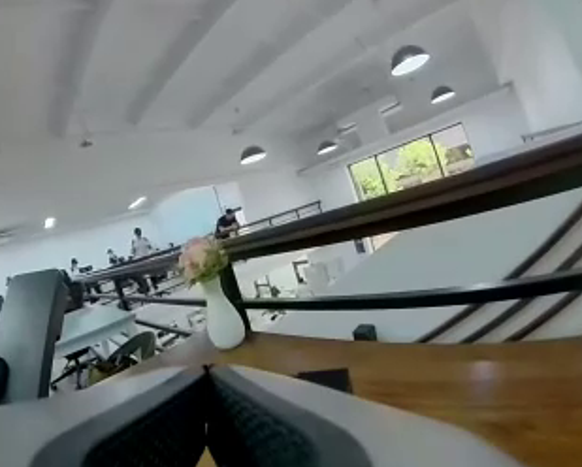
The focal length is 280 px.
Give me the range from the camera to pixel (42, 241). (Unit: meters) Just the number.
3.85
Which has more distance from the camera: pixel (153, 48) or pixel (125, 145)?
pixel (125, 145)
does pixel (439, 117) sit closer to the lens than pixel (287, 16) does
No
What depth does the camera see pixel (104, 153) at (meters)? Just the number.
4.37
depth of pixel (258, 388)
(Unit: meters) Just the number.
0.09
